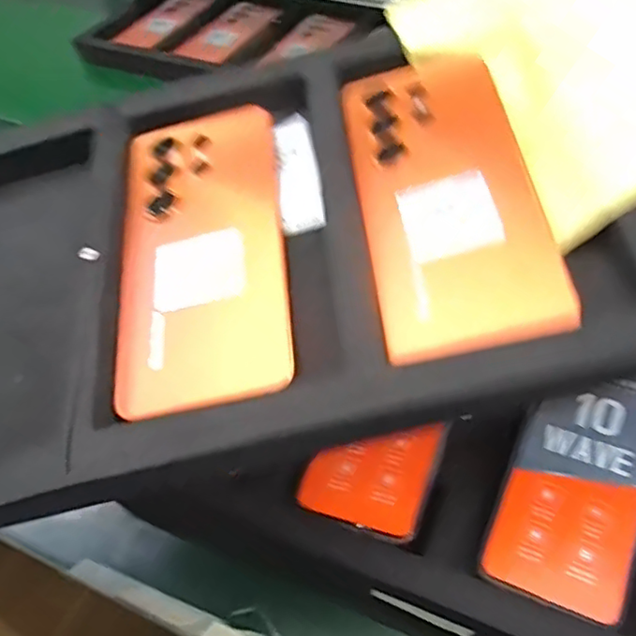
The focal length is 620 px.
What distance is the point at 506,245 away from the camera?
0.25 metres

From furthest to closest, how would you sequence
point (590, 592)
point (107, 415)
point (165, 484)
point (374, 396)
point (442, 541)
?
1. point (165, 484)
2. point (442, 541)
3. point (590, 592)
4. point (107, 415)
5. point (374, 396)

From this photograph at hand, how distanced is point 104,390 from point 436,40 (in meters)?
0.24

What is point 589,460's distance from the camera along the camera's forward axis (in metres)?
0.36

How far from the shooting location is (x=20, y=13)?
4.417ft

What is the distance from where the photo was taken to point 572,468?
0.36 metres

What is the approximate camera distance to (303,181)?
32.0 cm

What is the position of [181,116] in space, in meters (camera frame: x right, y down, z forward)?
(-0.075, -0.112, 0.351)

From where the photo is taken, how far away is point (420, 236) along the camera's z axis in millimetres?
268

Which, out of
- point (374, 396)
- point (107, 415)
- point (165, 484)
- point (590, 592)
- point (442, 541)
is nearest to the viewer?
point (374, 396)

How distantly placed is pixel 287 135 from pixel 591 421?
25.3 centimetres

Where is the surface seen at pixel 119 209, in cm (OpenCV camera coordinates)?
(-10.0, -5.6, 32.6)

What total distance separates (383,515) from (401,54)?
262 millimetres

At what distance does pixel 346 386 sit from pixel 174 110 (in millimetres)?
204

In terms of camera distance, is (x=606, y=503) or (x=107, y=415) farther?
(x=606, y=503)

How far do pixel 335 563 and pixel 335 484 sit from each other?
46mm

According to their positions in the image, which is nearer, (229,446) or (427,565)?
(229,446)

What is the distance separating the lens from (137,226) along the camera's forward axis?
1.033ft

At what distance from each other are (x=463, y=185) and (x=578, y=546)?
212 millimetres

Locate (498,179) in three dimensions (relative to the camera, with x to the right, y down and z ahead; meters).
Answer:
(0.082, -0.063, 0.272)

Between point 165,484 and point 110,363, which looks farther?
point 165,484

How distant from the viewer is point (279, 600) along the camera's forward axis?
389 millimetres

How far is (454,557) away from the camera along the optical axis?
34.5 cm
